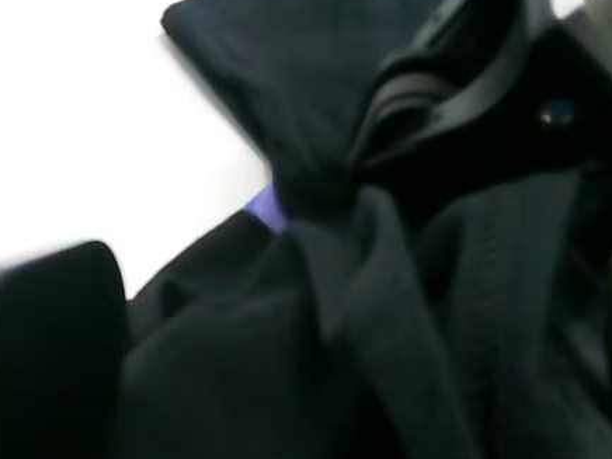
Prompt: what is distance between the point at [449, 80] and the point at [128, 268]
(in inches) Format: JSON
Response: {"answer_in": 3.6}

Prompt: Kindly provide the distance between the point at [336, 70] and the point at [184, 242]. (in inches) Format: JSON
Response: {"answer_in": 2.7}

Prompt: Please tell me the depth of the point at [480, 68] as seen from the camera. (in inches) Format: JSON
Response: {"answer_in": 7.3}

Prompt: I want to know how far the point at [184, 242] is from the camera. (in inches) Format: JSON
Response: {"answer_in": 8.0}

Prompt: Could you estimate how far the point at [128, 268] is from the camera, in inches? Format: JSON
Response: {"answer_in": 7.8}

